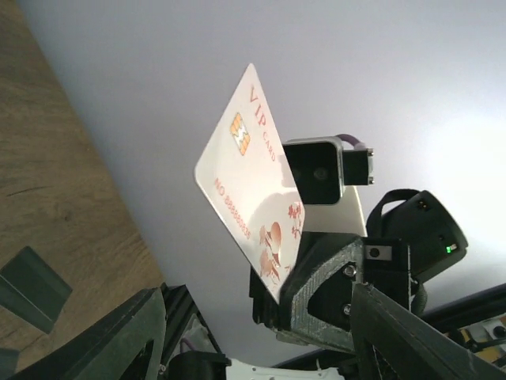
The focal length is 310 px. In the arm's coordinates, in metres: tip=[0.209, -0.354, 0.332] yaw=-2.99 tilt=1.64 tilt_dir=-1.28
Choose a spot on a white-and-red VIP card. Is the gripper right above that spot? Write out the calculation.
White-and-red VIP card: pixel (243, 173)
Where the gripper would land: left of the image
Error right in the image ≈ -0.037 m (measured in the arm's xy plane; from this camera angle, the point appears right of the landing spot)
Error up in the image ≈ 0.017 m
Image right, in the arm's axes = (cos(yaw), sin(yaw)) = (cos(-2.99), sin(-2.99)) = (-0.989, -0.151)
Image up, in the arm's axes = (-sin(yaw), cos(yaw)) = (0.151, -0.989)
Move = error right × image right + error up × image up = -0.037 × (-0.989, -0.151) + 0.017 × (0.151, -0.989) = (0.039, -0.011) m
Goal = tip + move = (0.209, -0.354) + (0.039, -0.011) = (0.248, -0.365) m
Length of the move = √(0.039² + (-0.011)²) = 0.041 m
Lined up (within 0.02 m)? 0.041 ≥ 0.02, so no
